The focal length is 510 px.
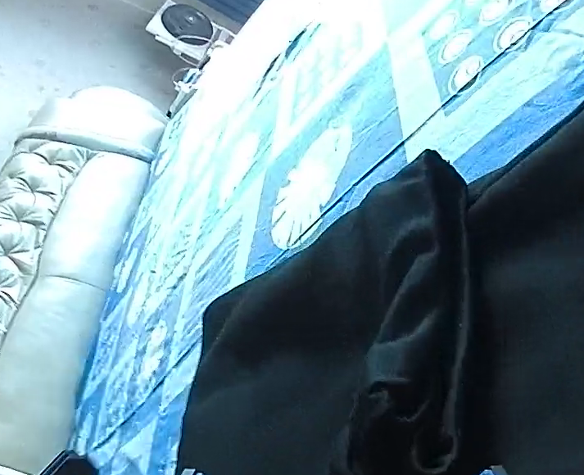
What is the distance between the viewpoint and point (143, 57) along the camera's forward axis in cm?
270.6

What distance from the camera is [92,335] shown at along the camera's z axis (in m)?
1.324

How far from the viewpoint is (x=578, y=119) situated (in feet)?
0.555

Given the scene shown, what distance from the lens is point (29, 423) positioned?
1092 mm

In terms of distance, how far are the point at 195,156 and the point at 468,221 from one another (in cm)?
103.4

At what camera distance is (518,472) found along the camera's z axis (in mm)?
136

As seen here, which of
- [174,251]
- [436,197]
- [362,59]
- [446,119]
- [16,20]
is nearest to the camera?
[436,197]

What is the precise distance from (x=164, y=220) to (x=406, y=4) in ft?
2.638

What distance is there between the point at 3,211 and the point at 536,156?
5.594ft

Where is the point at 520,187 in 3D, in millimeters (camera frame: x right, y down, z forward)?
(90, -23, 187)

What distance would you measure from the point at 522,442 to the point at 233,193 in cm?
61.0

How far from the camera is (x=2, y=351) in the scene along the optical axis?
1200mm

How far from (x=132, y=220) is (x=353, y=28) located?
1.177 meters

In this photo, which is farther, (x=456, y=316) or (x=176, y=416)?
(x=176, y=416)

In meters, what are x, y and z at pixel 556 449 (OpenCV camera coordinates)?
(0.082, 0.063, 0.129)

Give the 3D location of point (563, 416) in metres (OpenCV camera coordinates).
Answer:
(0.085, 0.053, 0.134)

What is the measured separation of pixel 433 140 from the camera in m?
0.326

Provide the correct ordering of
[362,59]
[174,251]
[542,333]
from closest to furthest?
[542,333] → [362,59] → [174,251]

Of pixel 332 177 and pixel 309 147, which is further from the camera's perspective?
pixel 309 147

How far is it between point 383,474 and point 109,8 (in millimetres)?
3366

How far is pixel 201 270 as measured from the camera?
0.679 m

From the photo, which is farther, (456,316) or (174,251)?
(174,251)

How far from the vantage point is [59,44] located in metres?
2.437
